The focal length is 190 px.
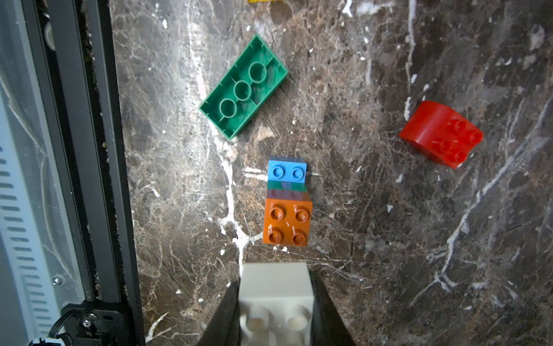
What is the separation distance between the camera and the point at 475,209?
19.1cm

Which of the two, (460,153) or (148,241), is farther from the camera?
(148,241)

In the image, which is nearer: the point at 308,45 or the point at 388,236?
the point at 308,45

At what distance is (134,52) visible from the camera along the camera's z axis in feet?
0.508

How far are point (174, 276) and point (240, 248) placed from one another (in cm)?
8.3

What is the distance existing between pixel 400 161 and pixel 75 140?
0.963 feet

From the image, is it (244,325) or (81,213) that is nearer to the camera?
(244,325)

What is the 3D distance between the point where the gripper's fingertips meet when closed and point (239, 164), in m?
0.110

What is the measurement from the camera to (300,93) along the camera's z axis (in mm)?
163

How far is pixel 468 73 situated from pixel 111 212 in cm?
34.5

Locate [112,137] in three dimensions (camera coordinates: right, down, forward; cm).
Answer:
(-14.4, -3.4, 17.2)

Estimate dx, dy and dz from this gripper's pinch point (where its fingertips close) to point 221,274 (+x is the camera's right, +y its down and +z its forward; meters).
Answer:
(-0.059, 0.048, 0.119)

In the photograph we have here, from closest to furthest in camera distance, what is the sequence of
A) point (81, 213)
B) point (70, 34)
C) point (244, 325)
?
point (244, 325) < point (70, 34) < point (81, 213)

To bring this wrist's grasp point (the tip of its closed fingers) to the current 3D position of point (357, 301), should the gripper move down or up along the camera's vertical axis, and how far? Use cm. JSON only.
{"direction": "down", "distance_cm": 8.2}

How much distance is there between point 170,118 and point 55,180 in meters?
0.125

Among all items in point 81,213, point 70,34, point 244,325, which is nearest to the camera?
point 244,325

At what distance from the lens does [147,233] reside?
200 millimetres

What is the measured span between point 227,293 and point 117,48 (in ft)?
0.625

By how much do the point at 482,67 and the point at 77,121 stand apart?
34.2 cm

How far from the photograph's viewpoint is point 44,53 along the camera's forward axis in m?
0.155

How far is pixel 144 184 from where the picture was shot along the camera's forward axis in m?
0.185

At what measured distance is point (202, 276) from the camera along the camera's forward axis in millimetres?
215

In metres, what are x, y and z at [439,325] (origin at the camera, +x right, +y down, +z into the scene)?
(0.201, 0.166, 0.233)

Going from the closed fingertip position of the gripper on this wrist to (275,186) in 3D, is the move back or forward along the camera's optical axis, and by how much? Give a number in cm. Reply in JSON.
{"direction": "forward", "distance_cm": 5.4}

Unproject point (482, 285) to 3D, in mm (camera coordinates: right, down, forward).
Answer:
(234, 112, 217)

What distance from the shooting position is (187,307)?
0.227 metres

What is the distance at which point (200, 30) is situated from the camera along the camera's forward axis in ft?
0.494
